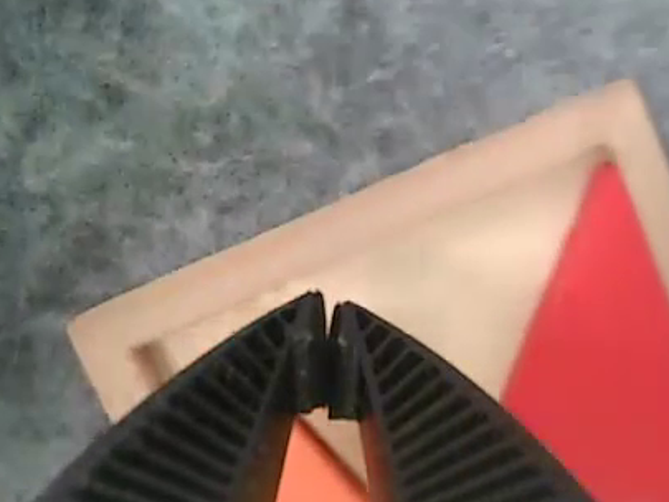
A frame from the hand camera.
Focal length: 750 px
Q: Compare the depth of the wooden tray at <384, 203> and point <377, 446>. Which is farther?
A: The wooden tray at <384, 203>.
Q: Compare the depth of point <149, 403> and point <185, 63>. Which is farther?
A: Point <185, 63>.
Q: What depth would a depth sensor at the camera report for point <646, 118>? No need to be exact.
A: Around 150 millimetres.
Q: Depth reading at point <423, 88>? No need to be exact.
A: Around 153 millimetres.
